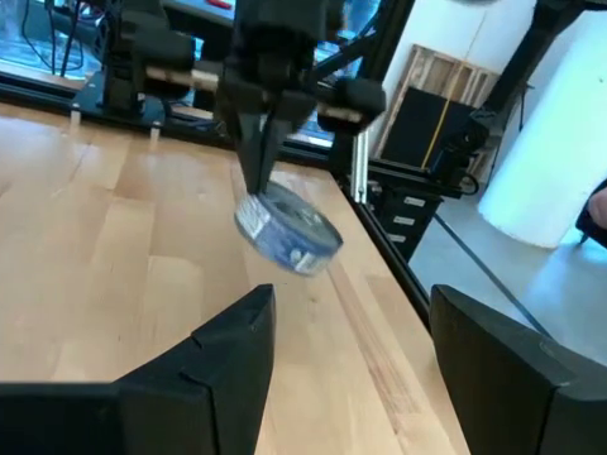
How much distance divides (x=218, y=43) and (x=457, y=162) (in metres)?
0.64

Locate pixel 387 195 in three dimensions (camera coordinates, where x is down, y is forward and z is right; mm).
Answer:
(-61, 774, 159)

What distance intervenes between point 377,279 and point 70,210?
0.36m

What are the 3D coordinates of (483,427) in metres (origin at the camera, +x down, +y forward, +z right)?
(0.038, 0.077, 0.035)

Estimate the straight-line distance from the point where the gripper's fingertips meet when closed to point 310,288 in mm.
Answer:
356

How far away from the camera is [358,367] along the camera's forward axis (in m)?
0.39

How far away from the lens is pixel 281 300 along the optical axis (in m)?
0.42

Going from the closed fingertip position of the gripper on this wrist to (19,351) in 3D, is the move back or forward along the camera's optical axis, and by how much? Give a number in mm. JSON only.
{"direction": "forward", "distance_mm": 175}

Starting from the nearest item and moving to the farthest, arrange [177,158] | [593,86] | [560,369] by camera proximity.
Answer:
1. [560,369]
2. [177,158]
3. [593,86]

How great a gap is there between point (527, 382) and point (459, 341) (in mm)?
23

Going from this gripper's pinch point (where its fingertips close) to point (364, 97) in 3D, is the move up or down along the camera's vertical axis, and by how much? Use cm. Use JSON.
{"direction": "up", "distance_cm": 12.8}

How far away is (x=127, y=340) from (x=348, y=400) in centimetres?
18.9

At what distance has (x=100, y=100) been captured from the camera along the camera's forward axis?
63.8 cm

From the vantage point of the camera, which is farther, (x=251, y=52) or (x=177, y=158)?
(x=177, y=158)

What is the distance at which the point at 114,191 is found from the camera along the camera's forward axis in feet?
1.61

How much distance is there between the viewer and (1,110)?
1.856ft

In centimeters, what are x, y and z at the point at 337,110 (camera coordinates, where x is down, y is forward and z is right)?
(-9.8, 34.4, 2.8)

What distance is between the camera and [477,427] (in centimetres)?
7.9

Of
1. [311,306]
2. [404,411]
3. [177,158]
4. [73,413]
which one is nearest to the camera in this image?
[73,413]

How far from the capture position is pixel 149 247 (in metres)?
0.43

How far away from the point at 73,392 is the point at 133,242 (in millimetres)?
421

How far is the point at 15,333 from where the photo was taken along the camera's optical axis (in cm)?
29.5

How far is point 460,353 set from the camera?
85mm

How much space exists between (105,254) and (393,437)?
0.31 m

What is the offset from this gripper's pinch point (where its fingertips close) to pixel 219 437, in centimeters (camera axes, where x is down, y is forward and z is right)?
(1.3, -4.5, -2.5)

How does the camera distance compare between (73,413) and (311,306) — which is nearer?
(73,413)

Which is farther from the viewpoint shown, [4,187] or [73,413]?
[4,187]
